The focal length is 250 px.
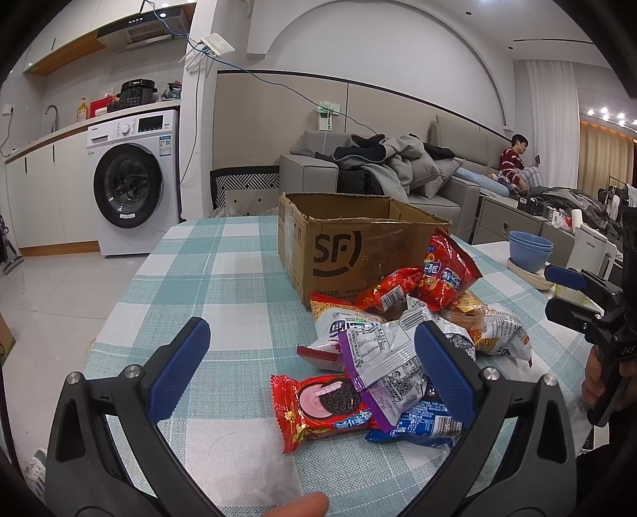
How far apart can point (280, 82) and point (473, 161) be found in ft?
8.63

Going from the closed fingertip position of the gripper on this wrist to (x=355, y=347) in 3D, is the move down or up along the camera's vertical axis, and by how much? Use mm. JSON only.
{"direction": "down", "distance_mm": 52}

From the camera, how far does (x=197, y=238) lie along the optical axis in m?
0.53

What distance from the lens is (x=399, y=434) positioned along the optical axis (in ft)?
0.48

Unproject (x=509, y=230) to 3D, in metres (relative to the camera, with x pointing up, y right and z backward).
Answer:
(0.129, 1.319, -1.242)

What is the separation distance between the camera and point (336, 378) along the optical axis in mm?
192

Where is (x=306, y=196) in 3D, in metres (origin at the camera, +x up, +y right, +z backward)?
(0.097, -0.009, -0.437)

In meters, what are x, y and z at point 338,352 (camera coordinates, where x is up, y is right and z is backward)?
(-0.099, 0.025, -0.219)

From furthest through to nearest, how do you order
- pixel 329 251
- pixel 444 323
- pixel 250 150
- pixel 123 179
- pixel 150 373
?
1. pixel 250 150
2. pixel 123 179
3. pixel 329 251
4. pixel 444 323
5. pixel 150 373

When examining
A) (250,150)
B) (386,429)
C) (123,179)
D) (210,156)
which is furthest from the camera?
(250,150)

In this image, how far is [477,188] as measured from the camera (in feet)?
5.70

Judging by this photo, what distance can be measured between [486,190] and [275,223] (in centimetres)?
218.1

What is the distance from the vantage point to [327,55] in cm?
205.3

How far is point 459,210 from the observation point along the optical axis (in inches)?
69.80

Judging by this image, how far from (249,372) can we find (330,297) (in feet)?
0.46

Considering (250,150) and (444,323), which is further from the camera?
(250,150)

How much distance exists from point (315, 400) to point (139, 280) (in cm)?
35.7

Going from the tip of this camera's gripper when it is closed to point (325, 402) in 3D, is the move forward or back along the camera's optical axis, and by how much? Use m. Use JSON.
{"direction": "forward", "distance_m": 0.038}

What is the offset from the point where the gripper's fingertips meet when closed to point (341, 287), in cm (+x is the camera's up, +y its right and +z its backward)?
(-1.5, 3.9, -18.6)

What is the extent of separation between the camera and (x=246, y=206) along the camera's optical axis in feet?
7.38

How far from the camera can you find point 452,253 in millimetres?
265

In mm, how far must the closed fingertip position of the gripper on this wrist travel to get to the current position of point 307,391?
95

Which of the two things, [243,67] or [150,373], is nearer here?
[150,373]

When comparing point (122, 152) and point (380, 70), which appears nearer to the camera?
point (122, 152)

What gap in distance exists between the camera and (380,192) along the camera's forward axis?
134.8cm

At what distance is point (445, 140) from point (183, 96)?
2794 mm

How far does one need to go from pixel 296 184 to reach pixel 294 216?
1227mm
